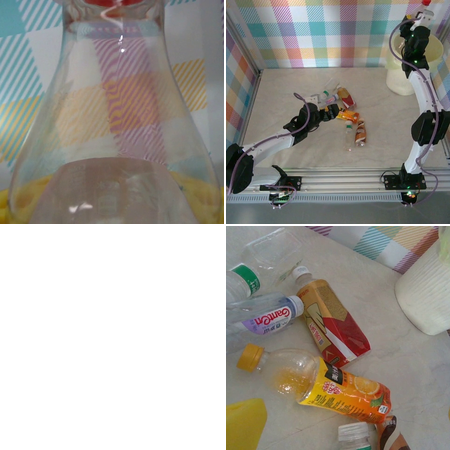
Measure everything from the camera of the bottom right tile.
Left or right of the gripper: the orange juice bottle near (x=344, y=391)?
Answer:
left
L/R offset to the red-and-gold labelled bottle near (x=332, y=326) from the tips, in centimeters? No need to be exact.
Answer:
left by 3
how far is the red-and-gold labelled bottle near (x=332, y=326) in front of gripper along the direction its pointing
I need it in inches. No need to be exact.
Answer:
7
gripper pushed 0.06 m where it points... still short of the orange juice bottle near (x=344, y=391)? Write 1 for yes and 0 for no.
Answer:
1
